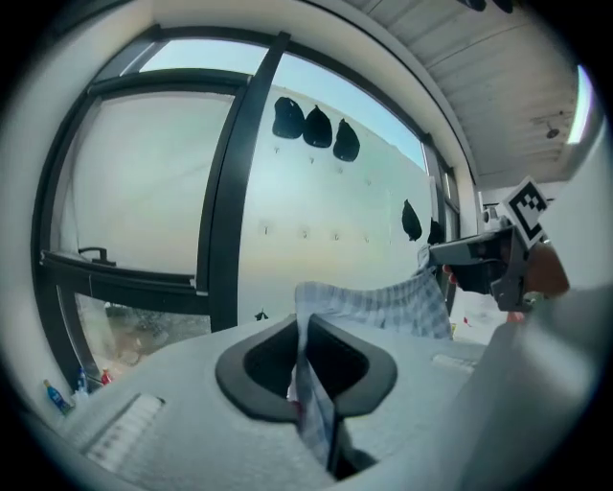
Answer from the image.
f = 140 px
How much distance separates the camera from the spot at x=283, y=281? Reply in plain English.
The spot at x=283, y=281 lies at roughly 54.5 cm from the camera.
I want to know how far the spot at x=342, y=168 is from the camera. Reply in plain English.
Seen from the camera, the spot at x=342, y=168 lies at a depth of 65.5 cm.
Which is nearer to us in this shot, the spot at x=197, y=258 or the spot at x=356, y=169? Reply in plain English.
Measured from the camera, the closer of the spot at x=197, y=258 and the spot at x=356, y=169 is the spot at x=197, y=258.
What's the as-the-crow-flies distance from the spot at x=257, y=134 to the spot at x=283, y=281? Reply in plain English.
The Euclidean distance from the spot at x=257, y=134 to the spot at x=283, y=281 measures 53.1 cm.
Say the depth of the spot at x=257, y=134. Reply in plain English.
The range from the camera to the spot at x=257, y=134 is 40.3 cm.
What's the extra depth of the spot at x=308, y=167 beyond the spot at x=233, y=127? Reply in plain English.
Along the viewing axis, the spot at x=308, y=167 lies beyond the spot at x=233, y=127 by 21.0 cm.
